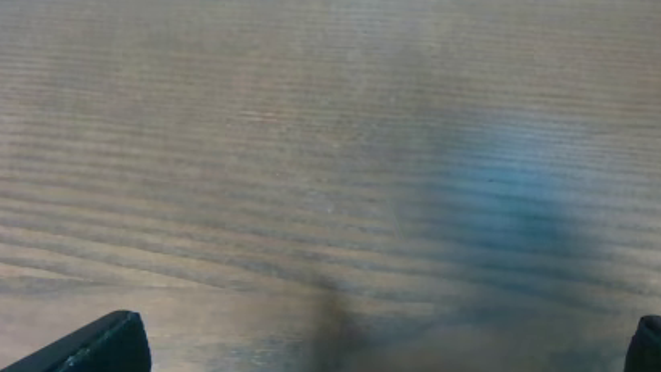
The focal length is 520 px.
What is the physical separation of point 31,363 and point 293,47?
0.20 meters

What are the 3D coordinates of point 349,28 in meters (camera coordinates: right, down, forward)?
(0.010, -0.079, 0.259)

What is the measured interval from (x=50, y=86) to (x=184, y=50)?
64 mm

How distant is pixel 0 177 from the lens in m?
0.24

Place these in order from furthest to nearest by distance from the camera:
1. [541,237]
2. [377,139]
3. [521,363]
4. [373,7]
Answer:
[373,7] → [377,139] → [541,237] → [521,363]

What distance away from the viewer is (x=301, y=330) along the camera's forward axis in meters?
0.19

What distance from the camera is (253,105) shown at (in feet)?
0.79

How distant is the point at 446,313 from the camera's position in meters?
0.19

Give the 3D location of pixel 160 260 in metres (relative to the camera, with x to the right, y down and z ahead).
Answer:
(-0.065, 0.028, 0.210)

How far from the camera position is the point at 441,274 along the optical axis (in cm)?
19.4

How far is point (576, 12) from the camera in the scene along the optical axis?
0.821 ft

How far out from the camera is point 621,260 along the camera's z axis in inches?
7.44

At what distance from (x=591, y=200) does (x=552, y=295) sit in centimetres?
4.4

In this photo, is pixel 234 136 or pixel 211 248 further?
pixel 234 136

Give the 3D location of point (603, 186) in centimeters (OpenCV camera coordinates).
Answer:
(11.2, 0.0, 20.4)

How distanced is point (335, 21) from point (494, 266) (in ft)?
0.48

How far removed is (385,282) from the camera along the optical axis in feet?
0.64

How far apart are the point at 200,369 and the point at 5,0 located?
0.23 m

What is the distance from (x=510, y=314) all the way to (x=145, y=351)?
12.9 centimetres

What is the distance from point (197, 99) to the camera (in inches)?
9.71

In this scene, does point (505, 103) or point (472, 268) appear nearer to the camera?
point (472, 268)

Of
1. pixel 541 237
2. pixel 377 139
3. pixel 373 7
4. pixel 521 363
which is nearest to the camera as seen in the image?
pixel 521 363

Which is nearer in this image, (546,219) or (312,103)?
(546,219)
